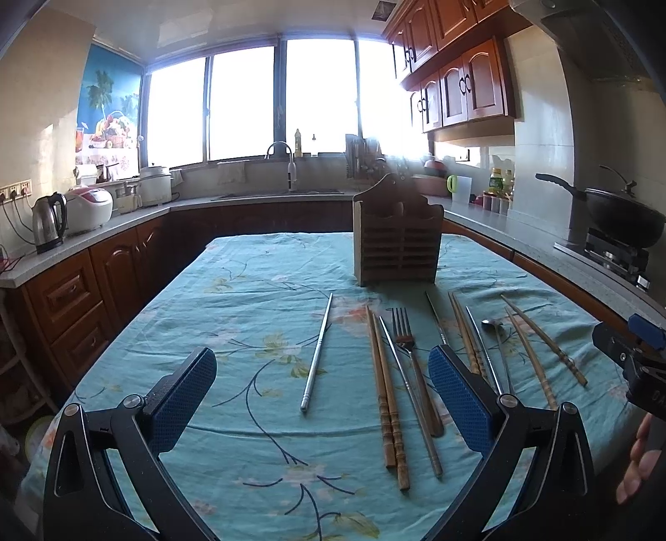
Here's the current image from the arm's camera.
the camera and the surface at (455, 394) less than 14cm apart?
Yes.

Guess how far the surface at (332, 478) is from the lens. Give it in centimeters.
13.2cm, roughly.

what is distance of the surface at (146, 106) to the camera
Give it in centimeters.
It's roughly 160.9cm from the lens.

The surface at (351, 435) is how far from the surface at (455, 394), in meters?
That's roughly 0.121m.

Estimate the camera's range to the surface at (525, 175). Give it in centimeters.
The surface at (525, 175) sits about 73.2cm away.

